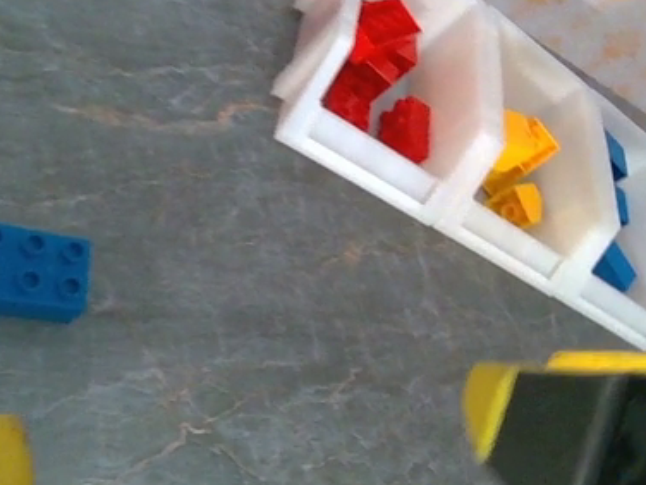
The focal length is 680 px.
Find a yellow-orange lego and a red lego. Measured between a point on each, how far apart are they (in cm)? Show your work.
Yellow-orange lego: at (530, 143), depth: about 47.9 cm
Red lego: at (408, 124), depth: about 45.5 cm
Offset in the image plane: about 8.9 cm
Depth offset = 47.9 - 45.5 = 2.4 cm
Distance = sqrt(offset in the image plane^2 + depth offset^2) = sqrt(8.9^2 + 2.4^2) = 9.2 cm
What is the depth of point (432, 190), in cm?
42.3
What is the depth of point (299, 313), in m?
0.371
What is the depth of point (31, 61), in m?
0.336
